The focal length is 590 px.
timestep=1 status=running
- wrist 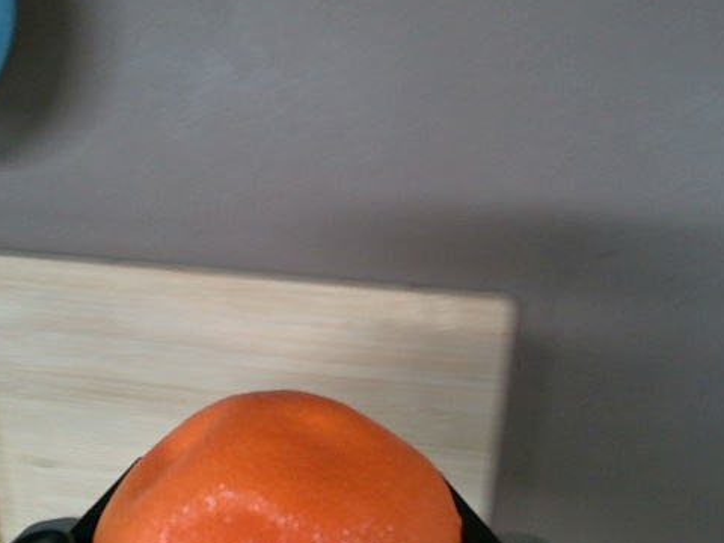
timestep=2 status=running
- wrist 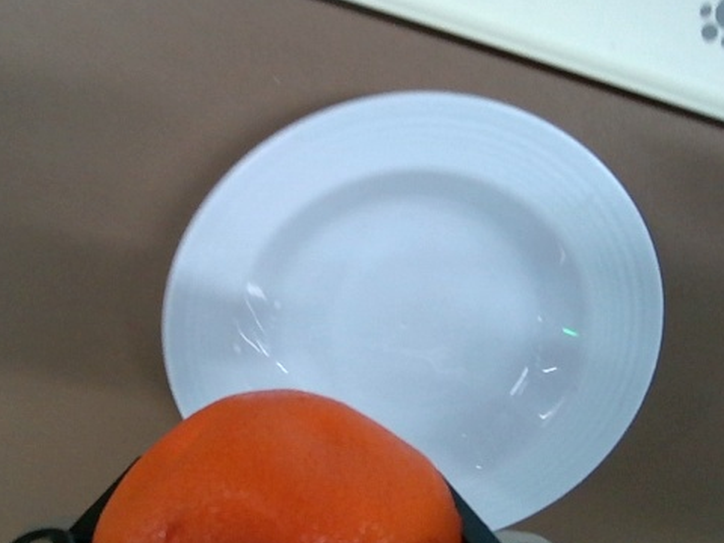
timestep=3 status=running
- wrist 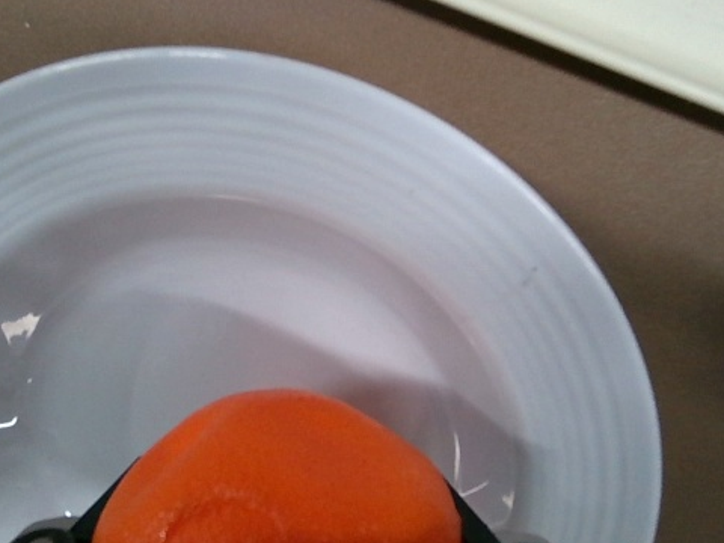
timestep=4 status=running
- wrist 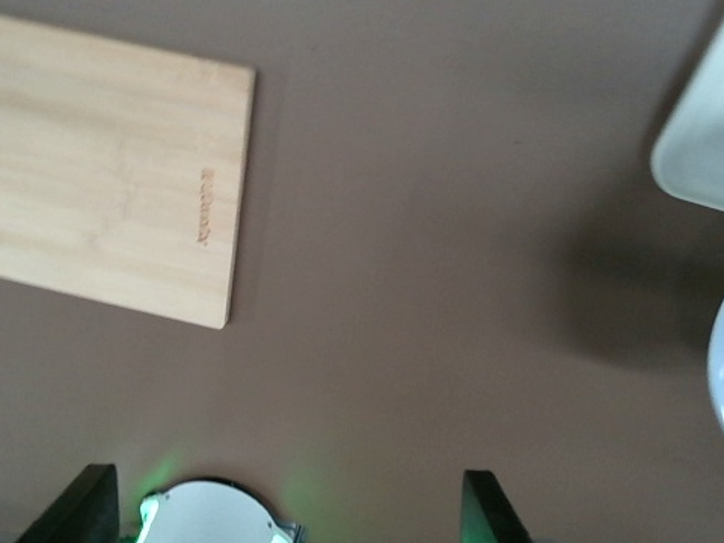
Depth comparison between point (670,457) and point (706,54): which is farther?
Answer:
Point (670,457)
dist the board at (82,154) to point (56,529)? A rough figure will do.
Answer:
42 cm
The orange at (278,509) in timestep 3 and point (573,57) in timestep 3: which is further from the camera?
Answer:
Point (573,57) in timestep 3
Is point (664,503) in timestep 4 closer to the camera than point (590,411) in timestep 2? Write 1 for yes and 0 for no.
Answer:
0
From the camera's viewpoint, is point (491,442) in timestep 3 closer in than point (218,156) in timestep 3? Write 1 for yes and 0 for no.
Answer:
0
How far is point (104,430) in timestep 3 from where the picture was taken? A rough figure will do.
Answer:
17 cm
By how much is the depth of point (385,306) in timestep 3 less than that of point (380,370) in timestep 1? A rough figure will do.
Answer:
12 cm
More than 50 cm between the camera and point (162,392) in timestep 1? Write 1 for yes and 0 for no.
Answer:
0
